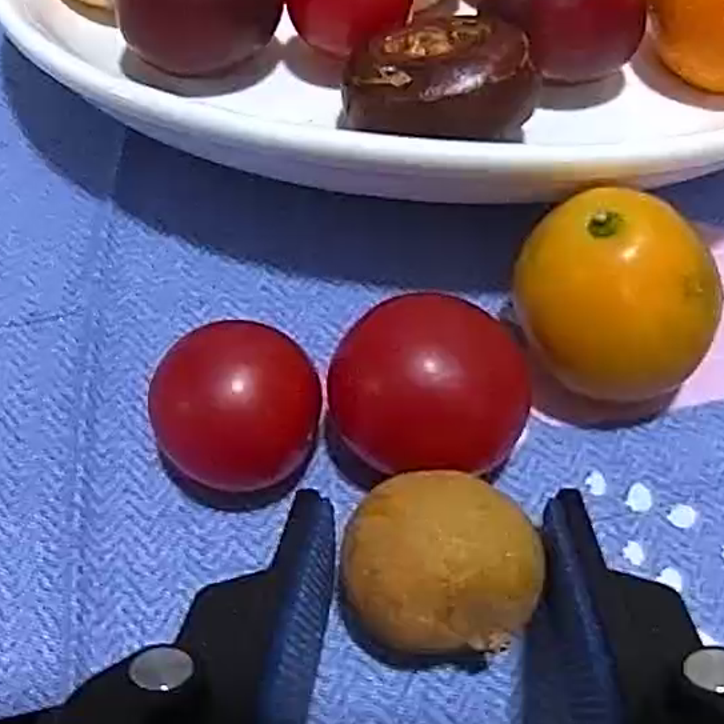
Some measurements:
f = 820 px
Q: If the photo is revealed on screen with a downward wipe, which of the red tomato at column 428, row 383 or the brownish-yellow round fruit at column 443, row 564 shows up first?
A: The red tomato.
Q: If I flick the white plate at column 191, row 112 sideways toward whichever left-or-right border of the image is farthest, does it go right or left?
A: Right.
